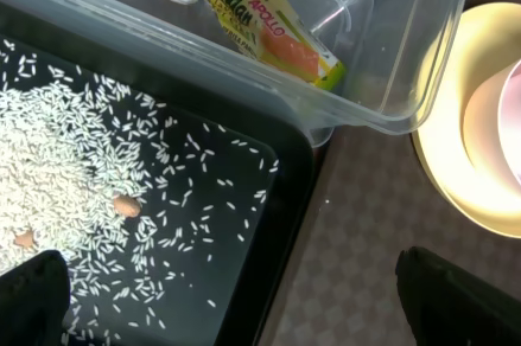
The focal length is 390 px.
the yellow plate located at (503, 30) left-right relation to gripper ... Right
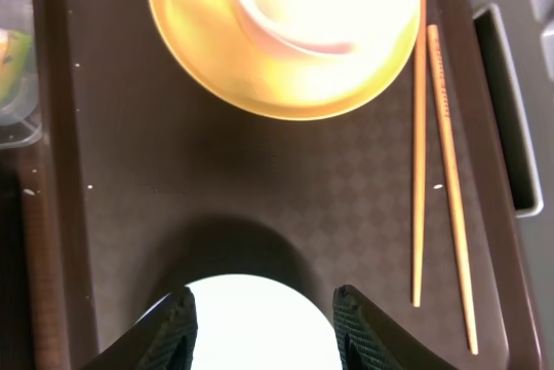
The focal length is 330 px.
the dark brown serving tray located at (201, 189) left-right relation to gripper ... Left
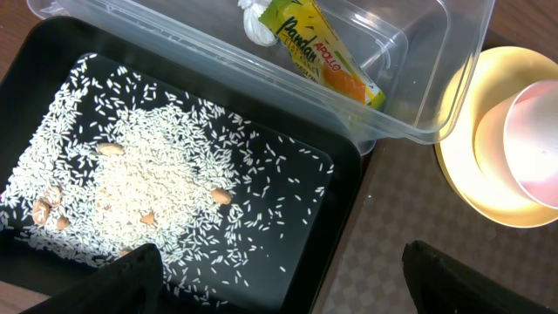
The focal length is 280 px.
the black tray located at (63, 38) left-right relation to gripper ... Left
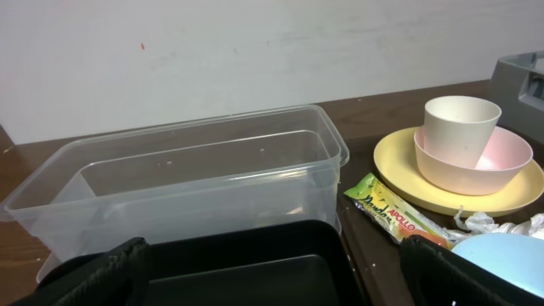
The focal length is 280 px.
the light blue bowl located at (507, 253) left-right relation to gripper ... Right
